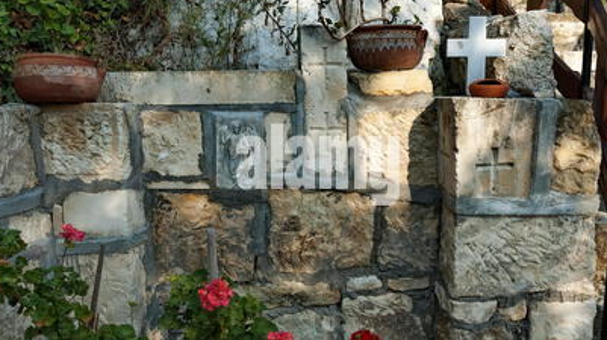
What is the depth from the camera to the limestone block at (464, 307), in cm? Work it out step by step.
Edges: (434, 292), (496, 311)
Actual span parallel to the image plane ≈ 23.5 cm
Apparent span = √((496 − 434)² + (311 − 292)²) = 65 px
Focal length ≈ 490 px
Depth = focal length × actual span / apparent span = 490 × 23.5 / 65 = 177.2 cm
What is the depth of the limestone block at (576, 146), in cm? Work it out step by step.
Edges: (581, 100), (573, 194)
Actual span parallel to the image plane ≈ 33.4 cm
Apparent span = √((581 − 573)² + (194 − 100)²) = 94 px
Depth = focal length × actual span / apparent span = 490 × 33.4 / 94 = 174.1 cm
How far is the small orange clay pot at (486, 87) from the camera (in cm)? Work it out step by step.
Edges: (468, 87), (509, 89)
Actual span parallel to the image plane ≈ 14.9 cm
Apparent span = √((509 − 468)² + (89 − 87)²) = 41 px
Depth = focal length × actual span / apparent span = 490 × 14.9 / 41 = 178.1 cm
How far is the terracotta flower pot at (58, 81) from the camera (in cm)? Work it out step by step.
Edges: (11, 77), (104, 77)
Actual span parallel to the image plane ≈ 31.2 cm
Apparent span = 104 − 11 = 93 px
Depth = focal length × actual span / apparent span = 490 × 31.2 / 93 = 164.4 cm
